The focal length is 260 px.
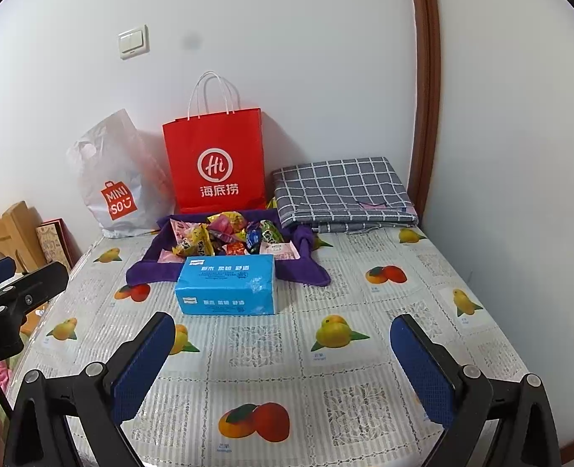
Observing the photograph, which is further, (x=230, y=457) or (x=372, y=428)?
(x=372, y=428)

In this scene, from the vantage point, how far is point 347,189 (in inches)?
26.08

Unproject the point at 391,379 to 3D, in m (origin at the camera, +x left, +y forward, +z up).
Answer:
(-0.137, 0.278, -0.189)

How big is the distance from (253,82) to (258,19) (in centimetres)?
18.1

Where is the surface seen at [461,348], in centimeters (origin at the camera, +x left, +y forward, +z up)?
(-26.3, 29.5, -17.0)

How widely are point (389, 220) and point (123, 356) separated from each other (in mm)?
605

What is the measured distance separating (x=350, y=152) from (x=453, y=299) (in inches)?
19.39

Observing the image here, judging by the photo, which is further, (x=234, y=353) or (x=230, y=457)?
(x=234, y=353)

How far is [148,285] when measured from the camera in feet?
1.47

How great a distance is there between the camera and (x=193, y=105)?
0.59 meters

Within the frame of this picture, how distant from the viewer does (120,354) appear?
6.9cm

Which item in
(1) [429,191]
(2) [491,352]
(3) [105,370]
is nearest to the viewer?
(3) [105,370]

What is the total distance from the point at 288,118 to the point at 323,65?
17.7 centimetres

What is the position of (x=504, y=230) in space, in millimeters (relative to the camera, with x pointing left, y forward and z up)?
(-475, 416, 12)

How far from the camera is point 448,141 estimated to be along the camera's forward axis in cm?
57.9

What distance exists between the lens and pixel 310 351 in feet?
1.07

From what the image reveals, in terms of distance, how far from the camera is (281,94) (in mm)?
602

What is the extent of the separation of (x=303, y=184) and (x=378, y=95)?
1.110ft

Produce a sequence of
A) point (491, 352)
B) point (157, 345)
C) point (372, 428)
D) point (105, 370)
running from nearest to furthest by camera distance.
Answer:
1. point (105, 370)
2. point (157, 345)
3. point (372, 428)
4. point (491, 352)

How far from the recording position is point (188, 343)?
0.34 m

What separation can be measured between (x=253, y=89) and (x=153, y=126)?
0.29m

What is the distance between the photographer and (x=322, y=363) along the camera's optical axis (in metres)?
0.31

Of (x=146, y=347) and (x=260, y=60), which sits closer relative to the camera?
(x=146, y=347)
